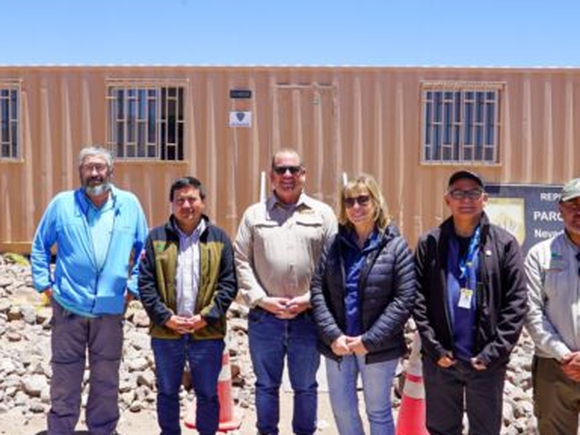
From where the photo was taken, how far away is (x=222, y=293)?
413 cm

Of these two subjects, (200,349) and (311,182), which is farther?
(311,182)

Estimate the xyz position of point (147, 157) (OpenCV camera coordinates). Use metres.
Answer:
(-2.03, -0.85, 9.06)

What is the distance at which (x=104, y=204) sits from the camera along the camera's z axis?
171 inches

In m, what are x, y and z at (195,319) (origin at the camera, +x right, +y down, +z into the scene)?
(-0.60, 0.65, 4.05)

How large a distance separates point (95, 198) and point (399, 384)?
334 centimetres

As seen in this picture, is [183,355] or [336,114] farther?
[336,114]

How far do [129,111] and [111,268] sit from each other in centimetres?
521

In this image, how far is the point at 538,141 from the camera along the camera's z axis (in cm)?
905

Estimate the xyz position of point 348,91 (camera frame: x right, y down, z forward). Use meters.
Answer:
(0.81, -1.76, 8.93)

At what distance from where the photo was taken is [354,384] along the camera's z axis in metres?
3.81

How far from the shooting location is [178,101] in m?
8.95

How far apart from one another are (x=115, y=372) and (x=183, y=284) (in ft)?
2.94

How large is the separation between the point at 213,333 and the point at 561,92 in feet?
22.8

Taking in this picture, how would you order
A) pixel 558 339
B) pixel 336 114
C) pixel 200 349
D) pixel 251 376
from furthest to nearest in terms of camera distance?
pixel 336 114 > pixel 251 376 > pixel 200 349 > pixel 558 339

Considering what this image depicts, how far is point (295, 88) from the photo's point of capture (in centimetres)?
889

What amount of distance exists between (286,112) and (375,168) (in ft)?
4.85

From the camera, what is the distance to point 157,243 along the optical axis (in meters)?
4.15

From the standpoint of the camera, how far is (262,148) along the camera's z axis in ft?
29.5

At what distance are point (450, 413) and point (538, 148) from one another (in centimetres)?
638

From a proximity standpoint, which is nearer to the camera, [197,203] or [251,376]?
[197,203]

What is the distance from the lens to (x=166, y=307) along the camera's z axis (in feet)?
13.4

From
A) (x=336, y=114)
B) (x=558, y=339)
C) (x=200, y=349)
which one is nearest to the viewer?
(x=558, y=339)
